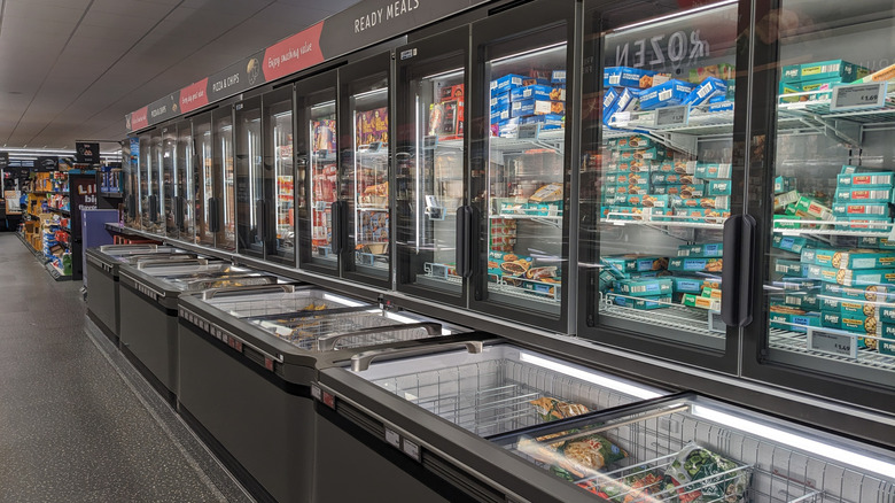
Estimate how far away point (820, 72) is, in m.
1.593
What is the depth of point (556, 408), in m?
2.305
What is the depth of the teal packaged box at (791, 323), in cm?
168.5
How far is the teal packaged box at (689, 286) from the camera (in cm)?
206.6
